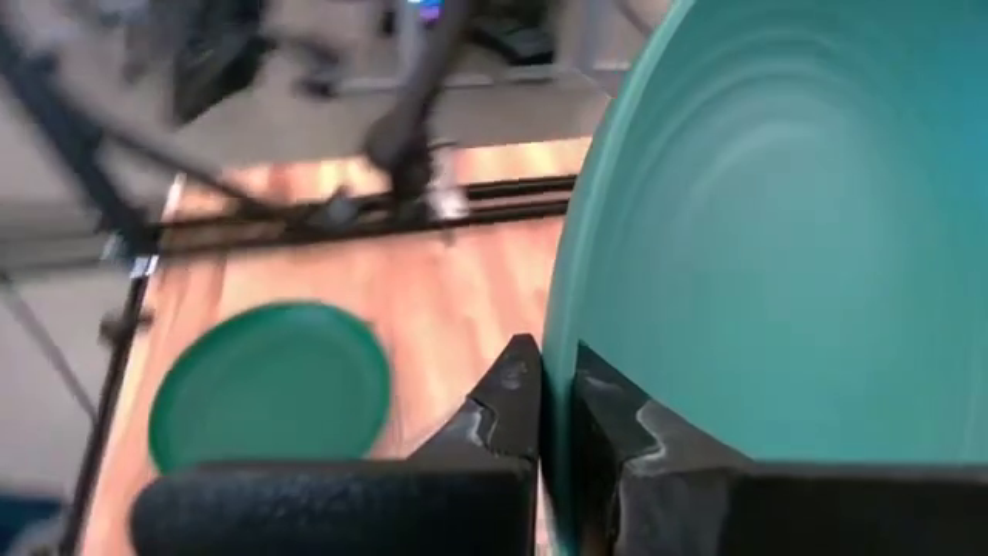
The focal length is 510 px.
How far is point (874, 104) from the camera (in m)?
0.149
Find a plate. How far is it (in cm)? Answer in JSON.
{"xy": [272, 379], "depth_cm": 57.5}
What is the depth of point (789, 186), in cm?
14.3
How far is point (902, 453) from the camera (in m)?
0.158
